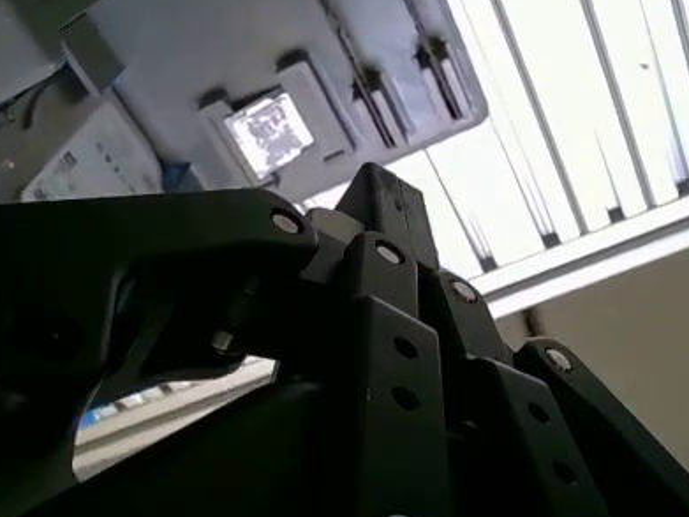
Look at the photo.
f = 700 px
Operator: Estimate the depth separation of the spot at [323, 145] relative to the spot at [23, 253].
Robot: Roughly 28.7 centimeters.
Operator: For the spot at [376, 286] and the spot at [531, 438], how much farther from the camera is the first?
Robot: Roughly 2.2 centimeters.
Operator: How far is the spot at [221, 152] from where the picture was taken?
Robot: Roughly 37.0 centimeters.
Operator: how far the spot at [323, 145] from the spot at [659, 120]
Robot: Roughly 18.2 centimeters.
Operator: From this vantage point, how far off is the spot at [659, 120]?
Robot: Roughly 37.0 centimeters.
